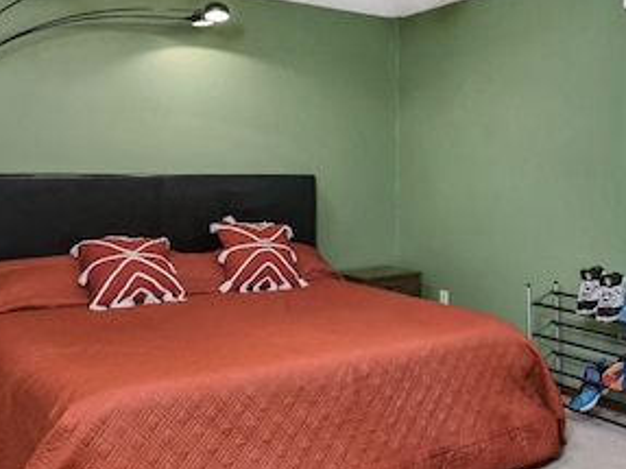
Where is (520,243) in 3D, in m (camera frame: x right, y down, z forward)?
(1.29, 0.06, 4.43)

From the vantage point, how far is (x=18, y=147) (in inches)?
167

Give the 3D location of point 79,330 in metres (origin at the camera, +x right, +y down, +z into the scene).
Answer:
(-0.94, 0.38, 3.21)

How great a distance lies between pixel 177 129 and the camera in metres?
4.67

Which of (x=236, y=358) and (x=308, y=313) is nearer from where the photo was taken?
(x=236, y=358)

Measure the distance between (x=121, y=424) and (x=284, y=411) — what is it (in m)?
0.52

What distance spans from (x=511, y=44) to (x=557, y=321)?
5.66 ft

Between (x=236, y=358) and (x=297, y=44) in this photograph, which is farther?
(x=297, y=44)

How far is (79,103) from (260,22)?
4.19ft

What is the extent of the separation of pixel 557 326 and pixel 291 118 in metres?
2.24

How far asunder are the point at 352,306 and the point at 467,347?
0.76 metres

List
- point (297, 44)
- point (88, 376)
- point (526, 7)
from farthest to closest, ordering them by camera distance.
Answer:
1. point (297, 44)
2. point (526, 7)
3. point (88, 376)

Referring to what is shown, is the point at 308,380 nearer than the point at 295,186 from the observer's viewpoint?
Yes

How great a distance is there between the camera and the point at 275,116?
4.99 meters

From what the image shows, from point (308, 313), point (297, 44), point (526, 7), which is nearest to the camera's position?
point (308, 313)

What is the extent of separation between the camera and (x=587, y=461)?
3.14 m

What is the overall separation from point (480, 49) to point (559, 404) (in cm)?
246

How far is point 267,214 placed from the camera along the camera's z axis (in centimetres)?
485

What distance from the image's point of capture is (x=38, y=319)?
3.45 meters

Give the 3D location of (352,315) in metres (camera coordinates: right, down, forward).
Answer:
(0.19, 0.36, 3.31)

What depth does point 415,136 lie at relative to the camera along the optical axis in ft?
17.4

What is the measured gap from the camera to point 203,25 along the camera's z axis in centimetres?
462

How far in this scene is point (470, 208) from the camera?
15.8ft
